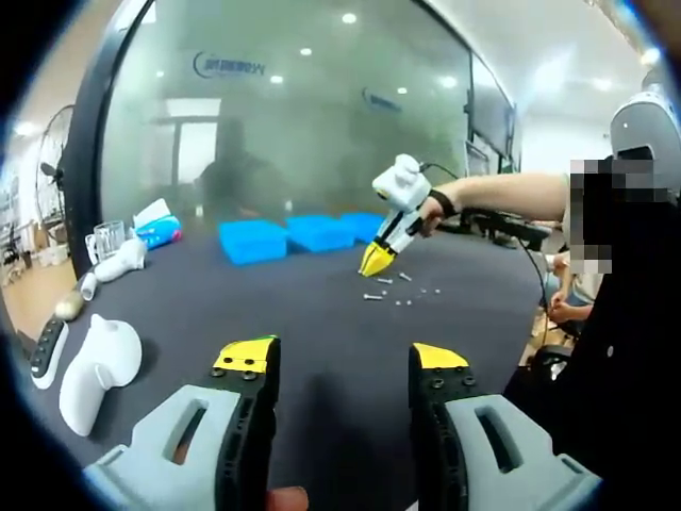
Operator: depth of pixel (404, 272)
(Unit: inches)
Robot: The depth of pixel (404, 272) is 18.8 inches.
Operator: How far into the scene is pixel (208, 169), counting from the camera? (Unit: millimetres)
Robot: The camera sees pixel (208, 169) at a depth of 531 millimetres.
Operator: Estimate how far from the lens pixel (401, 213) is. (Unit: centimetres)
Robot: From where the picture was taken, pixel (401, 213) is about 40.8 centimetres away.
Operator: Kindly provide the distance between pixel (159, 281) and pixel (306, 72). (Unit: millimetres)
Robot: The real-world distance between pixel (159, 281) and pixel (306, 72) is approximately 795 millimetres.
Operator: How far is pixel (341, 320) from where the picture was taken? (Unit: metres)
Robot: The distance from the camera to pixel (341, 320) is 0.291 metres.
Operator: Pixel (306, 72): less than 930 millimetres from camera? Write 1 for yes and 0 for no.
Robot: 1
